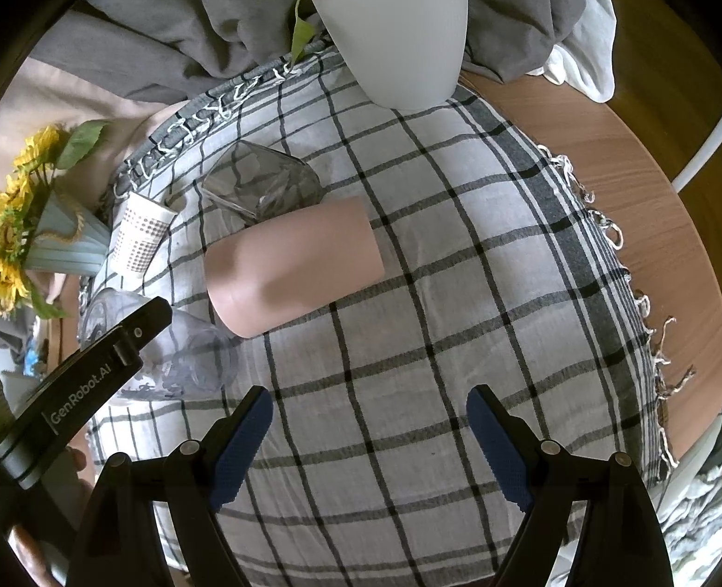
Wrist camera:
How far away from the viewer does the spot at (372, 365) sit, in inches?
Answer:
7.5 inches
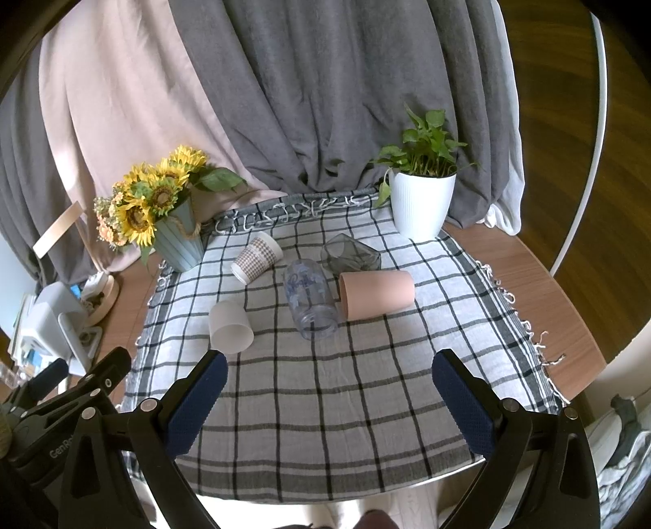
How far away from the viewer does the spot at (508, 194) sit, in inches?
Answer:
18.5 inches
